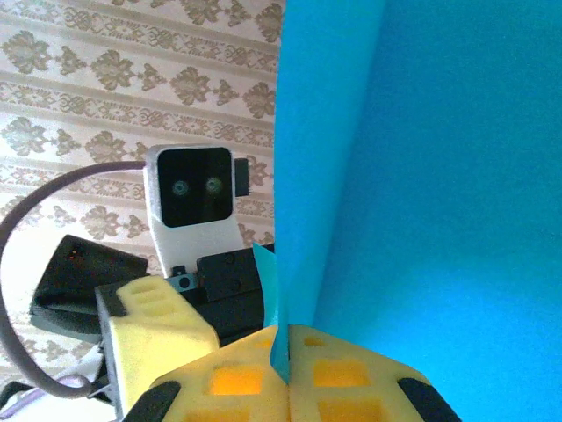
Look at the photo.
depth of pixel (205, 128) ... 25.2in
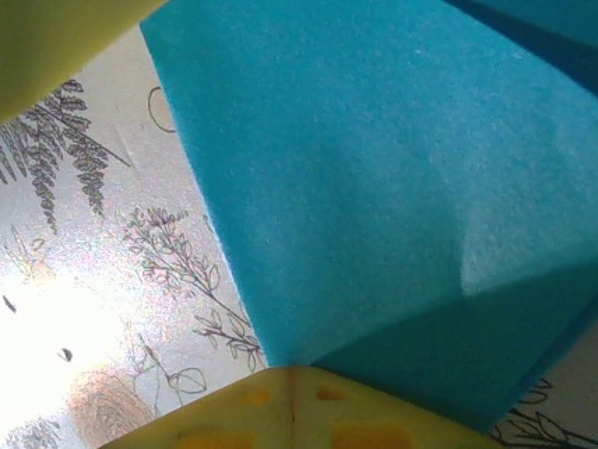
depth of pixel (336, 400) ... 3.1in
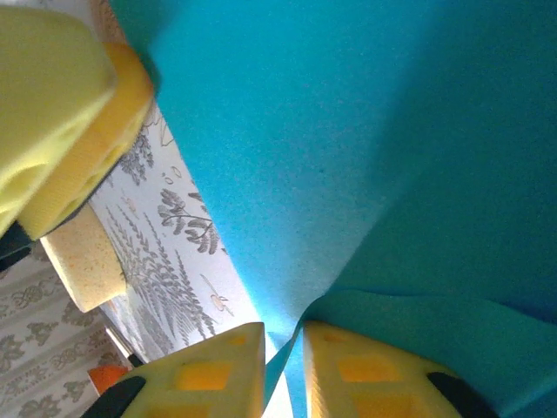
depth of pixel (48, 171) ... 2.8in
